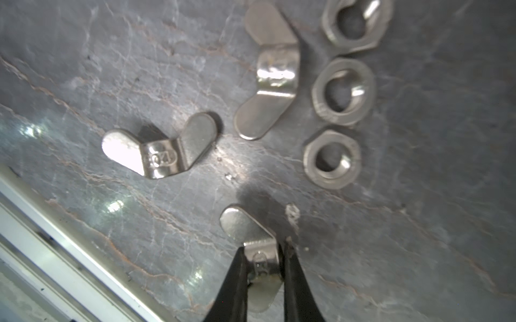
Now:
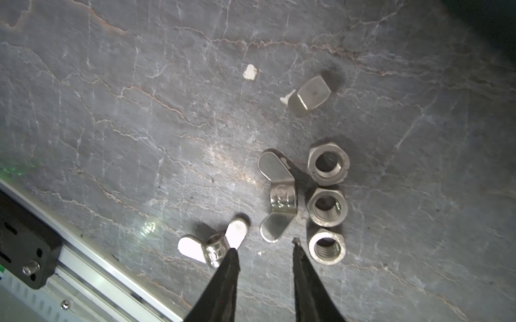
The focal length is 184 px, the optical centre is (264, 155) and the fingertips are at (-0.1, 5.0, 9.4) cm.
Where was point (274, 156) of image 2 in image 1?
[272, 7]
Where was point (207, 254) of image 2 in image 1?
[147, 157]
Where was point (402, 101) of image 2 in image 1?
out of view
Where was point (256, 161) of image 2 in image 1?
[242, 23]
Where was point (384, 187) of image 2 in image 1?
[425, 82]
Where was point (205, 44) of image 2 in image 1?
out of view
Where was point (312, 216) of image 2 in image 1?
[318, 104]
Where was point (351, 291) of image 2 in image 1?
[349, 243]
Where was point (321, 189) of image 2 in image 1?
[338, 59]
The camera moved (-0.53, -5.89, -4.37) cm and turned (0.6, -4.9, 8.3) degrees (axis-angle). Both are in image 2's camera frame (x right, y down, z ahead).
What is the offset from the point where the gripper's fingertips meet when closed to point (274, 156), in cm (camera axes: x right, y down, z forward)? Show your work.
In image 1: (272, 7)
Lens distortion: small
Without the rotation = (272, 7) rotated by (-0.6, 4.9, -8.3) degrees = (266, 9)
Parallax in y = 9 - 156 = -147 px
Pixels from centre = 9 - 155 = -146 px
Depth = (focal length * move down - pixels from centre * move ahead) / parallax = (184 * (-5.89) - (-146) * (-4.37)) / (-147) = (-1083.76 - 638.02) / (-147) = -1721.78 / (-147) = 11.7 cm
Right of the camera = (x - centre x) * depth / focal length = (274 - 264) * 11.7 / 184 = 0.6 cm
Down from the camera = (y - centre y) * depth / focal length = (156 - 155) * 11.7 / 184 = 0.1 cm
From the fingertips = (right, down, depth) - fingertips = (0.6, 0.1, 11.7) - (-0.1, 5.0, 9.4) = (0.7, -4.9, 2.3) cm
Would the fingertips close on that exact spot? no
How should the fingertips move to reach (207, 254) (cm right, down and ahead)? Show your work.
In image 1: (147, 157)
Lens distortion: small
Without the rotation = (147, 157) rotated by (-0.6, 4.9, -8.3) degrees = (169, 174)
Parallax in y = 174 - 254 = -80 px
Pixels from centre = 174 - 155 = 19 px
Depth = (focal length * move down - pixels from centre * move ahead) / parallax = (184 * (-5.89) - 19 * (-4.37)) / (-80) = (-1083.76 - (-83.03)) / (-80) = -1000.73 / (-80) = 12.5 cm
Right of the camera ≈ -3.9 cm
Down from the camera ≈ 6.4 cm
From the fingertips = (right, down, depth) - fingertips = (-3.9, 6.4, 12.5) - (-0.1, 5.0, 9.4) = (-3.8, 1.4, 3.1) cm
Would the fingertips close on that exact spot? no
